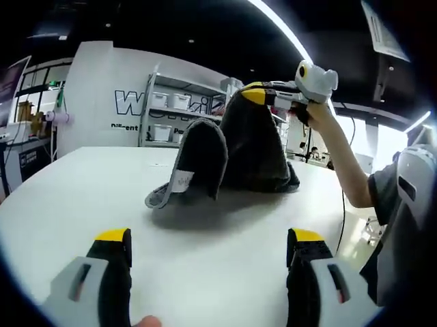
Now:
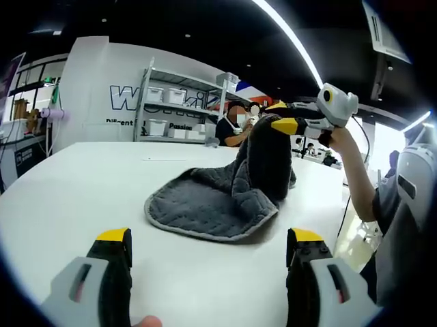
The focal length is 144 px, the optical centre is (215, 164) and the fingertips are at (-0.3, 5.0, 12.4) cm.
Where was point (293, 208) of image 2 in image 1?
[294, 211]
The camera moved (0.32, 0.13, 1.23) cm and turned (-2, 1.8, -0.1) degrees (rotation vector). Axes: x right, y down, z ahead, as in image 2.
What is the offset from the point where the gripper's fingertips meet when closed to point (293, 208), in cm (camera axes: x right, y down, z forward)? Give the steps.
Same point in image 1: (294, 211)
Lens distortion: too large to triangulate
Estimated depth ≈ 26.9 cm
Right of the camera ≈ 17.2 cm
Down from the camera ≈ 9.7 cm
From the fingertips = (right, down, depth) − fingertips = (17.2, 9.7, 26.9) − (-0.3, 5.0, 12.4) = (17.5, 4.7, 14.5) cm
Is that point where the fingertips would close? no
